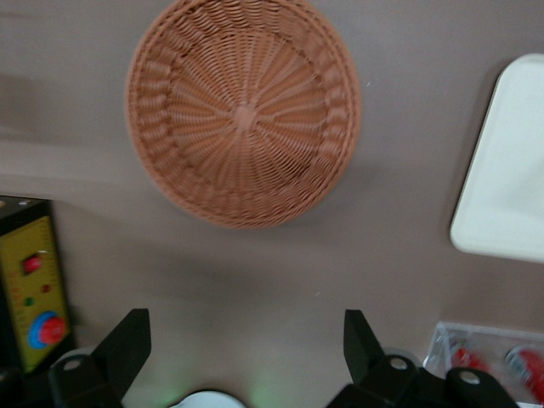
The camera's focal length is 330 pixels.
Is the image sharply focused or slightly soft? Slightly soft
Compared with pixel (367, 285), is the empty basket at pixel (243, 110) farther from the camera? No.
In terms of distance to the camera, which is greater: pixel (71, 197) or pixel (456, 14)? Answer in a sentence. Pixel (71, 197) is more distant.
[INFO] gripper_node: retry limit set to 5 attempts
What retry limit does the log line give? The retry limit is 5 attempts.
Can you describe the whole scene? A round woven basket sits on a plain grey surface, with a white rounded-corner object at the right edge and a yellow and black control box at the left. A clear container with red items is at the lower right, and two black gripper fingers reach in from the bottom.
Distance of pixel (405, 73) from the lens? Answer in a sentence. Pixel (405, 73) sits about 16.8 inches away.
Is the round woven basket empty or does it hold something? The round woven basket is empty.
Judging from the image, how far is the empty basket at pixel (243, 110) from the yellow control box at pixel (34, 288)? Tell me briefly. Approximately 16.5 inches.
